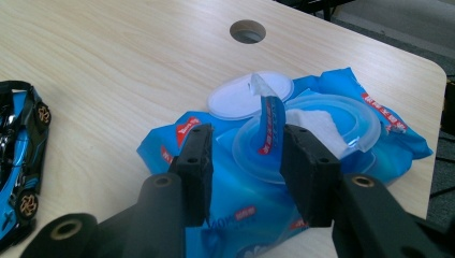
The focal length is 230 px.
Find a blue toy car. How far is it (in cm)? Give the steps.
Pixel: (16, 156)
Endpoints: (25, 82), (25, 237)
Apparent size = 237 − 82 = 155 px
Physical size ≈ 13.8 cm
Depth = focal length × physical size ÷ apparent size = 230 × 13.8 ÷ 155 = 20.5 cm
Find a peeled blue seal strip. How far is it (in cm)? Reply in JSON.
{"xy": [268, 126], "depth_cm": 14.3}
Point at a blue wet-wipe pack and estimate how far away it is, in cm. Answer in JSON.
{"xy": [378, 129], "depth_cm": 14.8}
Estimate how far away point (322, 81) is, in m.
0.216
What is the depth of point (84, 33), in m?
0.306
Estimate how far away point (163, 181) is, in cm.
7.2
